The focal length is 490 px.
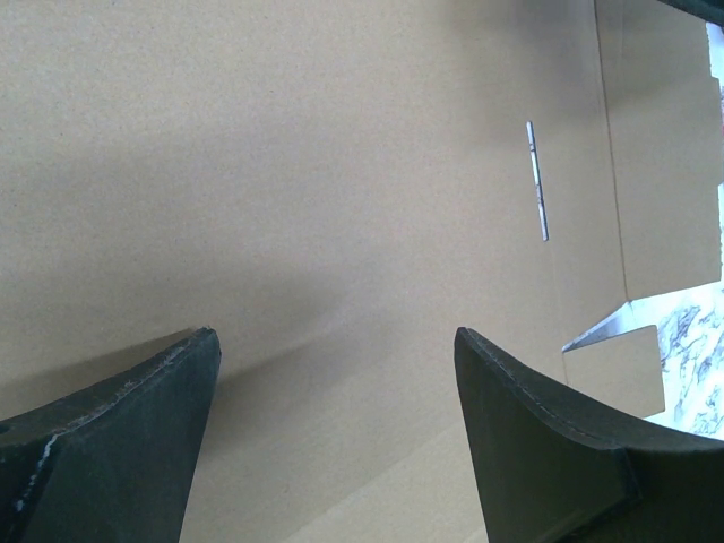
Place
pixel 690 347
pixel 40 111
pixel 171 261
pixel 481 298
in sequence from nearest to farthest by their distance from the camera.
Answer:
pixel 40 111 < pixel 171 261 < pixel 481 298 < pixel 690 347

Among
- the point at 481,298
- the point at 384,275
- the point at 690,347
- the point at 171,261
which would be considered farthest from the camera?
the point at 690,347

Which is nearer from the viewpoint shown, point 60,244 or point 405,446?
point 60,244

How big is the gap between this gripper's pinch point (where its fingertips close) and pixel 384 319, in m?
0.048

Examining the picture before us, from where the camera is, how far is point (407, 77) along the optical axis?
0.193m

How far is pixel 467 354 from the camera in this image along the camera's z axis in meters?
0.132

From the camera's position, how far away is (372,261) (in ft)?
0.618

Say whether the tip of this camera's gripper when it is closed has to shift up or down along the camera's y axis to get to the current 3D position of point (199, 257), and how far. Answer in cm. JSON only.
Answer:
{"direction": "up", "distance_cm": 2.5}

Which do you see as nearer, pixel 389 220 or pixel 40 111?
pixel 40 111

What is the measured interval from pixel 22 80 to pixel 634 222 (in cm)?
29.7

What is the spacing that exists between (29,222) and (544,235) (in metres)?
0.218

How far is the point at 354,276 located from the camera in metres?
0.184

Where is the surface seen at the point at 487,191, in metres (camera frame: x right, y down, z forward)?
(0.057, -0.036, 0.223)

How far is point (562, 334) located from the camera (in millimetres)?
265

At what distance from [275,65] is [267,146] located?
0.088ft

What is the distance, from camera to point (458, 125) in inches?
8.29

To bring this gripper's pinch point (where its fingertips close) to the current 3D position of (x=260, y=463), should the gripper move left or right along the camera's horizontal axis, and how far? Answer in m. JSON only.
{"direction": "left", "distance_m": 0.026}

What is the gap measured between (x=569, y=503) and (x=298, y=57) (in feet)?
0.496

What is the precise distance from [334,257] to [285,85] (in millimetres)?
61

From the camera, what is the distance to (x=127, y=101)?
0.446 ft

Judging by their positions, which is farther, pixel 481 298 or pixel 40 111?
pixel 481 298

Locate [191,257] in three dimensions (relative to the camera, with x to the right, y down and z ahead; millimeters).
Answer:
(-52, -4, 149)

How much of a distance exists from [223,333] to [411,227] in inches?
3.37

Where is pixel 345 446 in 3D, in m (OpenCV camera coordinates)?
(-0.006, 0.067, 0.186)

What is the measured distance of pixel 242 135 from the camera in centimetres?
15.6

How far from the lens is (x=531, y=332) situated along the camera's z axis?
24.9cm

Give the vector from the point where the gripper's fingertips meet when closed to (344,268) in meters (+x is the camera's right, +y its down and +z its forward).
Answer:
(0.002, -0.022, 0.032)
